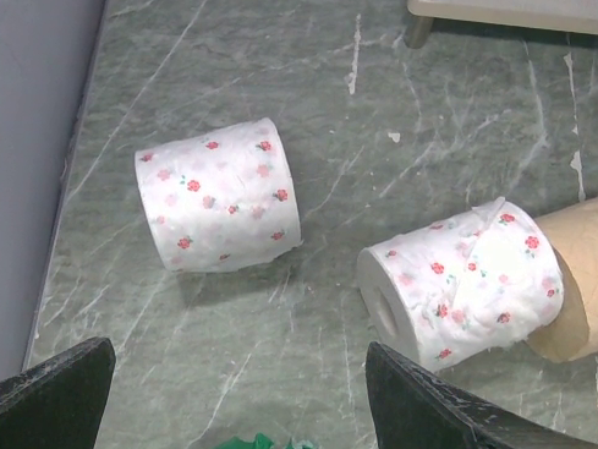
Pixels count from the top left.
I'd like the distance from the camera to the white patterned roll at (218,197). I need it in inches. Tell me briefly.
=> 14.2 inches from the camera.
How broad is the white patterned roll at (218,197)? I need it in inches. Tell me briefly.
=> About 4.4 inches, judging by the image.
